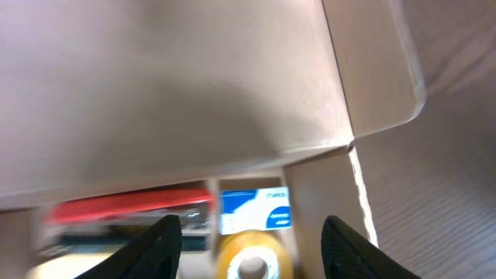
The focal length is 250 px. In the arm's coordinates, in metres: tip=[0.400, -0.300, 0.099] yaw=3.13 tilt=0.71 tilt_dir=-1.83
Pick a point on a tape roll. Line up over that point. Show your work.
Tape roll: at (246, 244)
Going straight down, the gripper lands at: (223, 213)
Error right in the picture ~ 0.017 m
Error up in the picture ~ -0.021 m
Picture right, in the arm's axes = (cos(yaw), sin(yaw)) = (cos(3.13), sin(3.13)) = (-1.000, 0.012)
Picture up, in the arm's axes = (-sin(yaw), cos(yaw)) = (-0.012, -1.000)
Move = error right * picture right + error up * picture up = 0.017 * (-1.000, 0.012) + (-0.021) * (-0.012, -1.000) = (-0.017, 0.021) m
New position = tip + move = (0.400, -0.300) + (-0.017, 0.021) = (0.383, -0.279) m
Distance to move = sqrt((-0.017)**2 + 0.021**2) = 0.027 m
Lined up already (within 0.02 m)? 0.027 >= 0.02, so no
